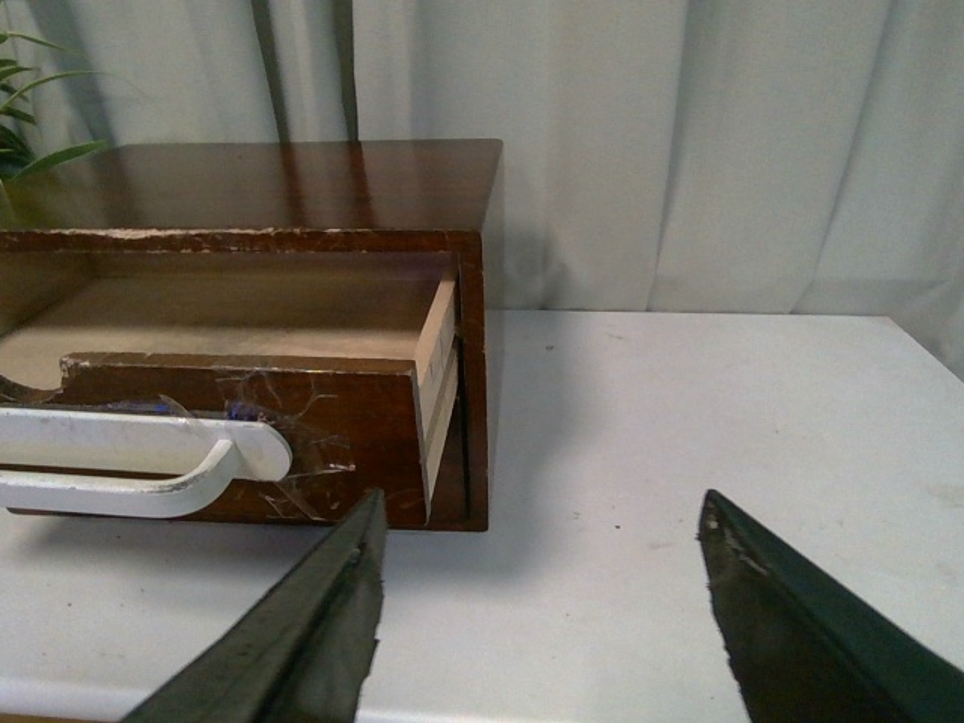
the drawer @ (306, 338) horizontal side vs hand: left
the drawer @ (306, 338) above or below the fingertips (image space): above
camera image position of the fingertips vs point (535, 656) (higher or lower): higher
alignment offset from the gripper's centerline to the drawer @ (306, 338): left 11.8 cm, then down 10.0 cm
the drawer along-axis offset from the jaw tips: 25.5 cm
